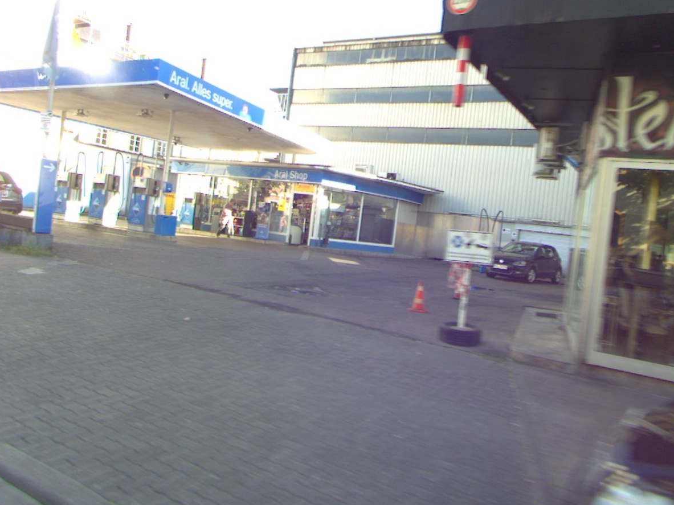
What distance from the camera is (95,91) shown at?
16.2 metres

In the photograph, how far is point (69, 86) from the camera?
1594 centimetres

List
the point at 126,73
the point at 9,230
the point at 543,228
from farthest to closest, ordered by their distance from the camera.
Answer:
the point at 543,228 > the point at 126,73 > the point at 9,230

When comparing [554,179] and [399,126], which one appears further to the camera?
[399,126]

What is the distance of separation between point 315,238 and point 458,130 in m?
9.79

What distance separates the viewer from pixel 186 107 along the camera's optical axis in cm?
1649

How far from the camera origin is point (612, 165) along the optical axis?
6.08 metres

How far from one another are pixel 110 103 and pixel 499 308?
1308 centimetres

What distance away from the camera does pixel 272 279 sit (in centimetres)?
1208

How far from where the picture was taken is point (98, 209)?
19.3 metres

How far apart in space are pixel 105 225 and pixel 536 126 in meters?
14.8

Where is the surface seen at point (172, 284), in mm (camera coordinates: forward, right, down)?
(9882, -2865, 538)

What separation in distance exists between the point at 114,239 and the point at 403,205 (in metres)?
14.4

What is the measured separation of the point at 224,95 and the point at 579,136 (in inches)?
410

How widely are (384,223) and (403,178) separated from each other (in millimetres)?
3491

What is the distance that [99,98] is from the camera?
1690 centimetres

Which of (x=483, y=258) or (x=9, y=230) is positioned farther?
(x=9, y=230)

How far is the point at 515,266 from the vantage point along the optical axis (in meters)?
19.5

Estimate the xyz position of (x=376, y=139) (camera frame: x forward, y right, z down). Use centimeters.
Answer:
(3023, 219, -589)

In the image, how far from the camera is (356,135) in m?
31.3

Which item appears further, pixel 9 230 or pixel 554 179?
pixel 9 230

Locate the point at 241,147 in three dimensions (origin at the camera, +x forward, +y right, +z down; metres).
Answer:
(24.09, -4.08, -4.34)

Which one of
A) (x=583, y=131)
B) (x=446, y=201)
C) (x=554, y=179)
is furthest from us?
(x=446, y=201)
